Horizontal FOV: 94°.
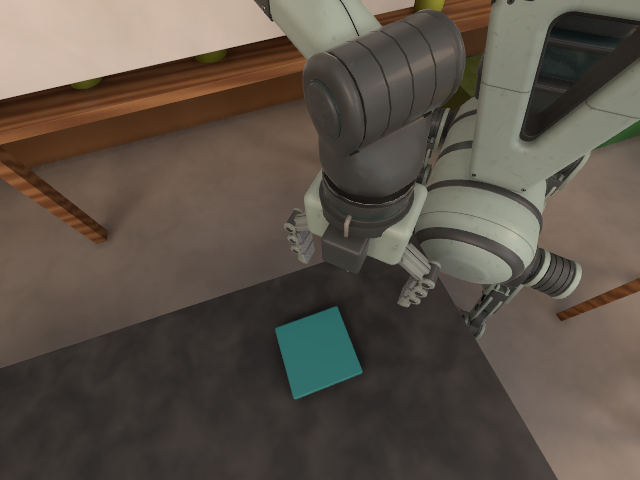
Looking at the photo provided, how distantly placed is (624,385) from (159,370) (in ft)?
4.608

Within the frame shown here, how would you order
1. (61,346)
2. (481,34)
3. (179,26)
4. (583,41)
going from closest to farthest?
1. (583,41)
2. (179,26)
3. (61,346)
4. (481,34)

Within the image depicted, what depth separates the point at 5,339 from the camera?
3.813 feet

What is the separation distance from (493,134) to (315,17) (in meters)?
0.510

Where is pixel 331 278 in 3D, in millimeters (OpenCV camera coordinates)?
(16, 55, 426)

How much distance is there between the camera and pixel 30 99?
3.110 feet

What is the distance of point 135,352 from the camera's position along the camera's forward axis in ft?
1.269

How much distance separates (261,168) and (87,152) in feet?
3.283

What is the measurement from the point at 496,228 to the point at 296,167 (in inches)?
44.20

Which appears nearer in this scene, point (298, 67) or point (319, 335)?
point (319, 335)

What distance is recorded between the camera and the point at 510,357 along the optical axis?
1051mm

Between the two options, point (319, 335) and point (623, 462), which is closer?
point (319, 335)

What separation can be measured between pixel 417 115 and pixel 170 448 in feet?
1.346

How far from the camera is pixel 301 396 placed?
1.121 ft

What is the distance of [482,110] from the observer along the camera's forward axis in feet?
1.682

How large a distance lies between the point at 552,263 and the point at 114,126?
6.445 ft

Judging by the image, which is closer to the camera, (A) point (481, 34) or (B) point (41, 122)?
(B) point (41, 122)

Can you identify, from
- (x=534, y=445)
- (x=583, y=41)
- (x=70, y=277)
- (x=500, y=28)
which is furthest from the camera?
(x=70, y=277)

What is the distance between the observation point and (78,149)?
5.329 feet

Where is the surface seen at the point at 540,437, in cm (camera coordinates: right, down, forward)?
(69.2, 62.0, 93.4)

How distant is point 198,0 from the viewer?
28.51 inches

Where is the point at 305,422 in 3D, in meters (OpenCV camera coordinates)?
(-0.017, 0.209, 0.340)

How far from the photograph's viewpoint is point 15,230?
4.658 feet
